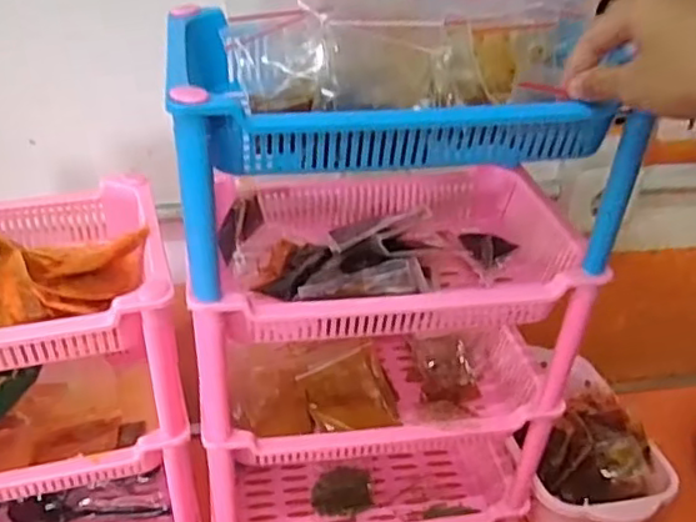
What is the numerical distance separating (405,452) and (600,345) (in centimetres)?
42.2

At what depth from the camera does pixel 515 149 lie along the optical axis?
0.466 metres

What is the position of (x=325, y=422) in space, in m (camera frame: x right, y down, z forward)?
(-0.021, 0.147, 0.621)

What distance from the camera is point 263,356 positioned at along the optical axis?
59.4 centimetres

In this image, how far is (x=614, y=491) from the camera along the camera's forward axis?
709mm

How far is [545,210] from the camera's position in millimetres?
597

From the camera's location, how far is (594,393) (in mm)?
814

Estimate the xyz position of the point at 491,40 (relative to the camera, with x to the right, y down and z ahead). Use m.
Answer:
(0.096, -0.147, 0.506)

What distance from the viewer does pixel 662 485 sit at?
0.704 metres

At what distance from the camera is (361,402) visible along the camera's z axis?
628 mm

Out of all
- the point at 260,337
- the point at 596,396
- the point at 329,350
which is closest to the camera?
the point at 260,337

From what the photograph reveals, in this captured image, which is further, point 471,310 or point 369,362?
point 369,362

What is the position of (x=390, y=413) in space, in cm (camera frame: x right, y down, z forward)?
(3.7, 13.9, 62.5)

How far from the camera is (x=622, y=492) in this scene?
27.84 inches

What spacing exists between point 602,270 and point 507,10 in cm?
19.1

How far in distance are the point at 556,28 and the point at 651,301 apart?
1.972ft

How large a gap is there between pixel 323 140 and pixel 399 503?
44.2 centimetres

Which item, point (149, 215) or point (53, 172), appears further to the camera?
point (53, 172)

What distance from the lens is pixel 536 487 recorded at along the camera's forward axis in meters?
0.680

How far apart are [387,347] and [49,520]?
1.260ft

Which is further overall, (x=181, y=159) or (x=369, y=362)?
(x=369, y=362)

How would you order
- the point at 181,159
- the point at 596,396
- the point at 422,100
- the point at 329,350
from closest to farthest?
the point at 181,159, the point at 422,100, the point at 329,350, the point at 596,396

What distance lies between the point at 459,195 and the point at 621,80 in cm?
30.4
